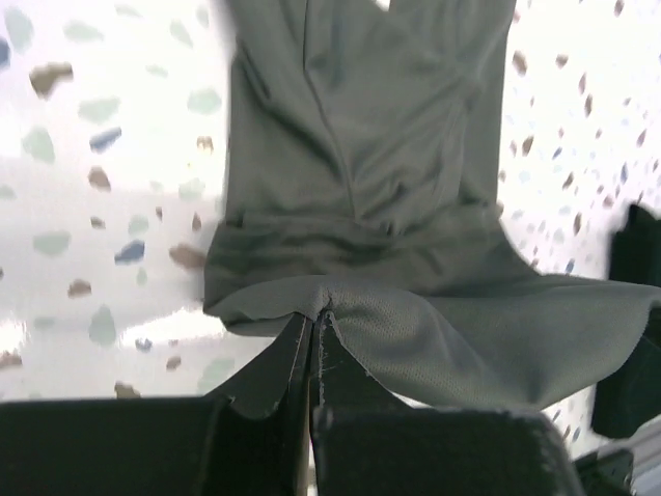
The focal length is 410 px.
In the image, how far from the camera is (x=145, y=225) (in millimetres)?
214

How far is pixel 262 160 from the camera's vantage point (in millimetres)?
238

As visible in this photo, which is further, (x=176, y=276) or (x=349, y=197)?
(x=349, y=197)

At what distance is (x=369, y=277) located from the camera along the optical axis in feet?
0.892

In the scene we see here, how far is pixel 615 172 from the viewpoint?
43.7 centimetres

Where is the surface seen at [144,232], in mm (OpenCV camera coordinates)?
(-98, -8, 214)

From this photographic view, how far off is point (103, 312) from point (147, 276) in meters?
0.028

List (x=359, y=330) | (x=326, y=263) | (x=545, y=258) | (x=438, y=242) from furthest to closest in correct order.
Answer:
(x=545, y=258), (x=438, y=242), (x=326, y=263), (x=359, y=330)

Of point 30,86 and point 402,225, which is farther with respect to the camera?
point 402,225

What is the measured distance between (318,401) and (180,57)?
207 millimetres

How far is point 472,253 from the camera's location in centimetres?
31.1

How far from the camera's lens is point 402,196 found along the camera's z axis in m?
0.274

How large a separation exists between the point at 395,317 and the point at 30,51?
0.662ft

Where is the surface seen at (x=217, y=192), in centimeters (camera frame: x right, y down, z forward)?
(-6.4, -3.1, 23.1)

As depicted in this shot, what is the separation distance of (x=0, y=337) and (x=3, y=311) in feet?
0.040

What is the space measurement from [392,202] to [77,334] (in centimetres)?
19.7

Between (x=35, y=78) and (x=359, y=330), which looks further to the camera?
(x=35, y=78)

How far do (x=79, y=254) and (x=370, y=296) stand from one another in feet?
0.481

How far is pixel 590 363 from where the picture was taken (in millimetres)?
192

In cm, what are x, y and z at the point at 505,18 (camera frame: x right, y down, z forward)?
(13.8, -18.1, 31.4)

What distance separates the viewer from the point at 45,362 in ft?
0.646

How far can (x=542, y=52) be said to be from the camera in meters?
0.358

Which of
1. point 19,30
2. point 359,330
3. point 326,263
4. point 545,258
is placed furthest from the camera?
point 545,258
